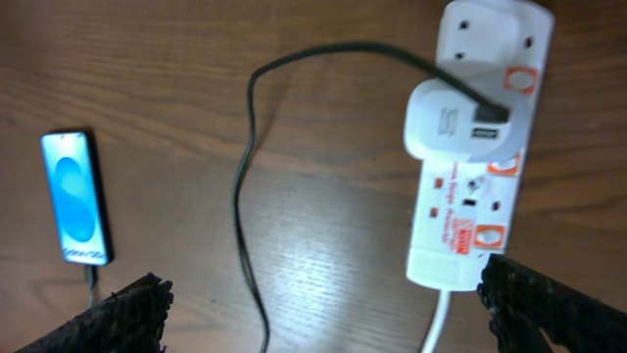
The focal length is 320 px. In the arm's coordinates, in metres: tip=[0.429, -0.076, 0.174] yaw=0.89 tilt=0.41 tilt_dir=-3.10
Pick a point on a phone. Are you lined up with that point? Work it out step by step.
Phone: at (69, 145)
Where the gripper would land: (371, 189)
Error right in the picture: about -0.335 m
Error up in the picture: about 0.034 m
Picture right, in the arm's axes = (cos(yaw), sin(yaw)) = (cos(0.89), sin(0.89)) = (0.629, 0.777)
Picture up, in the arm's axes = (-sin(yaw), cos(yaw)) = (-0.777, 0.629)
Move = error right * picture right + error up * picture up = -0.335 * (0.629, 0.777) + 0.034 * (-0.777, 0.629) = (-0.237, -0.239) m
New position = tip + move = (0.429, -0.076) + (-0.237, -0.239) = (0.192, -0.315) m
Distance to move = sqrt((-0.237)^2 + (-0.239)^2) = 0.337 m
Lined up (within 0.02 m)? 0.337 >= 0.02, so no
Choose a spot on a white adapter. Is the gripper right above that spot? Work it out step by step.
White adapter: at (495, 30)
Where the gripper would land: (371, 189)
Error right in the picture: about 0.079 m
Error up in the picture: about 0.112 m
Picture right, in the arm's axes = (cos(yaw), sin(yaw)) = (cos(0.89), sin(0.89)) = (0.629, 0.777)
Picture up, in the arm's axes = (-sin(yaw), cos(yaw)) = (-0.777, 0.629)
Move = error right * picture right + error up * picture up = 0.079 * (0.629, 0.777) + 0.112 * (-0.777, 0.629) = (-0.037, 0.132) m
New position = tip + move = (0.429, -0.076) + (-0.037, 0.132) = (0.392, 0.056) m
Distance to move = sqrt((-0.037)^2 + 0.132^2) = 0.137 m
Lined up (within 0.02 m)? 0.137 >= 0.02, so no
